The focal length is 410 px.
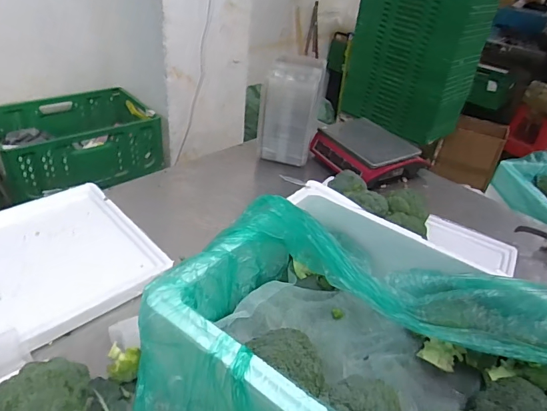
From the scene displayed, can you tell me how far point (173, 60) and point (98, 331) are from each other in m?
1.160

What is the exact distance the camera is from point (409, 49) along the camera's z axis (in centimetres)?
201.6

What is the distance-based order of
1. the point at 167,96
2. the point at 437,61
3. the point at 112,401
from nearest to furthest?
the point at 112,401 < the point at 167,96 < the point at 437,61

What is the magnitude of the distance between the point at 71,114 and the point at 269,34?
1.320 m

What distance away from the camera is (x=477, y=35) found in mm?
1884

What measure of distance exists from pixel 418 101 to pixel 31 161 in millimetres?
1745

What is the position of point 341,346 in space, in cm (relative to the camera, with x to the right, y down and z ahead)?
(11.1, 23.0, 67.0)

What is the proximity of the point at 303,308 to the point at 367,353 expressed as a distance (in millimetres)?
124

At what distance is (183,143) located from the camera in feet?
5.677

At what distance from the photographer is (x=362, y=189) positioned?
1.104m

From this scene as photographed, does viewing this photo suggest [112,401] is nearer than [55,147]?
Yes

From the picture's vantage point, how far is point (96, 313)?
2.627 feet

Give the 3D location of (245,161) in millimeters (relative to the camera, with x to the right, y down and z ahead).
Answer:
(-97, -152, 1409)

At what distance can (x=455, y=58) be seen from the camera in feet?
6.296

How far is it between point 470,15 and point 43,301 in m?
1.967

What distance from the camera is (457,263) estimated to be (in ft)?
2.058

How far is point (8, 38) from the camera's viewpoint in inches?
60.20

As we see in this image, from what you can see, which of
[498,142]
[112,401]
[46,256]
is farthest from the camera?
[498,142]

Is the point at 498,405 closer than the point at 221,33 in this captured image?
Yes

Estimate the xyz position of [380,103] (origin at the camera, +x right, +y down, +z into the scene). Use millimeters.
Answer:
(585, -556, 2252)

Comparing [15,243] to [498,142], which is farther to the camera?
[498,142]

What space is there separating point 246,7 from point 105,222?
117.7 cm

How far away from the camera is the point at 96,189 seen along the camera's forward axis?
1.081 meters
